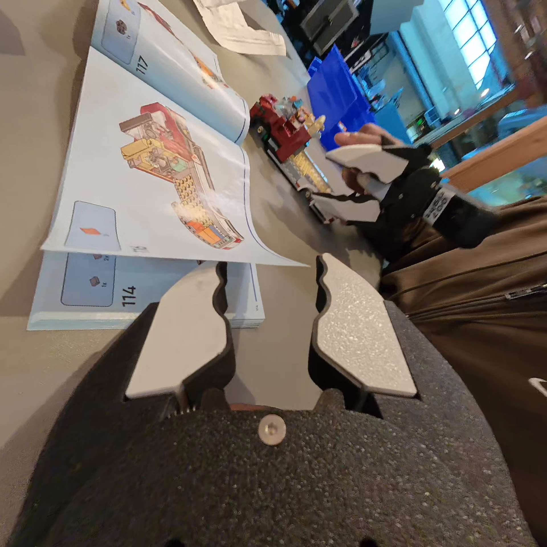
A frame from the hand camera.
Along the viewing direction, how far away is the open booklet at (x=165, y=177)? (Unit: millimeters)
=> 162 mm.
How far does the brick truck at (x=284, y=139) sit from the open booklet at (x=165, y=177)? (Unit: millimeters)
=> 194 mm.
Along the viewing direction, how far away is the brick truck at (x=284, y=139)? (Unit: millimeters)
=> 297 mm.
